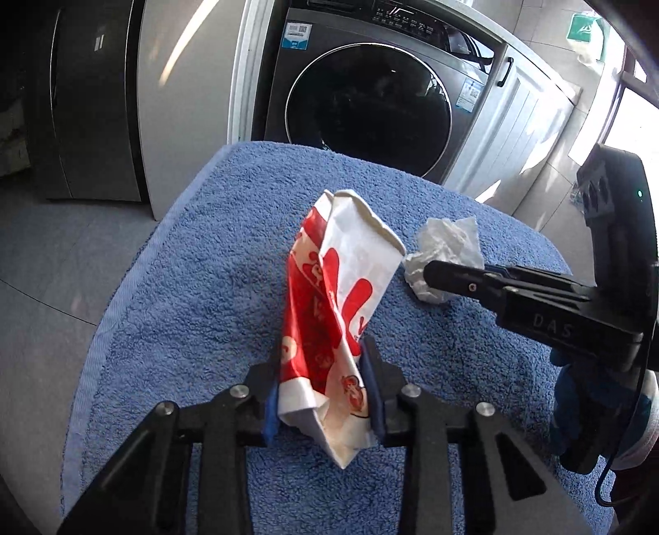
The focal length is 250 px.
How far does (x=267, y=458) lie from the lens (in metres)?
0.093

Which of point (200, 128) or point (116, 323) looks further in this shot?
point (200, 128)

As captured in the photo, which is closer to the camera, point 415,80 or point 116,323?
point 116,323

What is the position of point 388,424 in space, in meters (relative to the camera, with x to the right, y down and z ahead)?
(0.019, 0.045, 0.067)

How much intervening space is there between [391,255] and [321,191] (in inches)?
4.67

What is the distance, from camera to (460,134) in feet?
2.023

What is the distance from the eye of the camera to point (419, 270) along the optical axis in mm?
173

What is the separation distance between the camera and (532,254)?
27.6cm

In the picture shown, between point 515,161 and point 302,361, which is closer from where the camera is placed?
point 302,361

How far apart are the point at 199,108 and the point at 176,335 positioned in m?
0.680

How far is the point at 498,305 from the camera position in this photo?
0.347ft

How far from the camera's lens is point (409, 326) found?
157 mm

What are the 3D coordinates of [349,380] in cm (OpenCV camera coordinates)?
(0.9, 3.9, 9.1)

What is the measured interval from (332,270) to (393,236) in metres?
0.047

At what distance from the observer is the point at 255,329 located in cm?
13.3

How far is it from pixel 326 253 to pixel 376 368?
5.5 cm

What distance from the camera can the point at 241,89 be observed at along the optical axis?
52.7 cm
